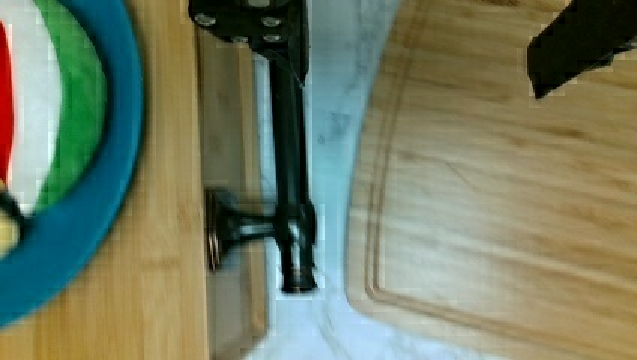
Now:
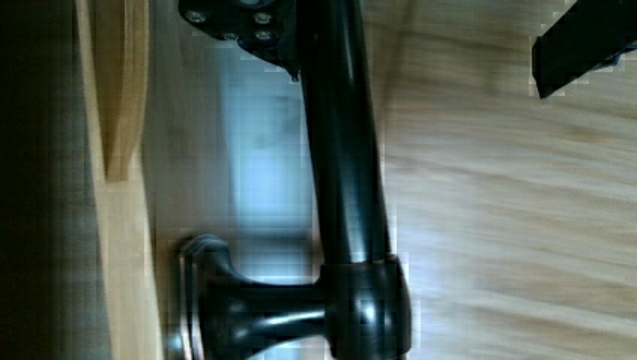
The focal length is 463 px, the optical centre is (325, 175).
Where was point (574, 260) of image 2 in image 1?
[507, 217]
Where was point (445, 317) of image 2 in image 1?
[427, 246]
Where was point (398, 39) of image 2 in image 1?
[406, 82]
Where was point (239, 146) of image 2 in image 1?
[310, 143]
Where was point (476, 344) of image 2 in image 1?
[445, 263]
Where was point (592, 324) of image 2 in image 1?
[517, 256]
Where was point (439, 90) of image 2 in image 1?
[429, 113]
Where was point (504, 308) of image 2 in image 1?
[462, 243]
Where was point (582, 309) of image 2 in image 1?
[511, 247]
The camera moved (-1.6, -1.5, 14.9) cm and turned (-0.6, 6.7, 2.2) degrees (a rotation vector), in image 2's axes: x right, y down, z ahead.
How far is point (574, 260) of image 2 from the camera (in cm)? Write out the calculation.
Match in image 1: (507, 217)
Lens distortion: small
With the camera's turn undone = (507, 217) rotated by (0.6, -6.7, -2.2) degrees = (448, 205)
Disparity in x = 448 - 574 = -126 px
Pixels from centre = 448 - 325 = 123 px
Depth = (focal length * move right - pixels from centre * move ahead) / disparity = (463 * (-1.6) - 123 * 14.9) / (-126) = (-740.8 - 1832.7) / (-126) = -2573.5 / (-126) = 20.4 cm
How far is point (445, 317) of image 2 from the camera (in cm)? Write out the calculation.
Match in image 1: (427, 246)
Lens distortion: small
With the camera's turn undone = (427, 246) rotated by (0.6, -6.7, -2.2) degrees = (374, 237)
Disparity in y = 237 - 317 = -80 px
Pixels from centre = 237 - 175 = 62 px
Depth = (focal length * move down - pixels from centre * move ahead) / disparity = (463 * (-1.5) - 62 * 14.9) / (-80) = (-694.5 - 923.8) / (-80) = -1618.3 / (-80) = 20.2 cm
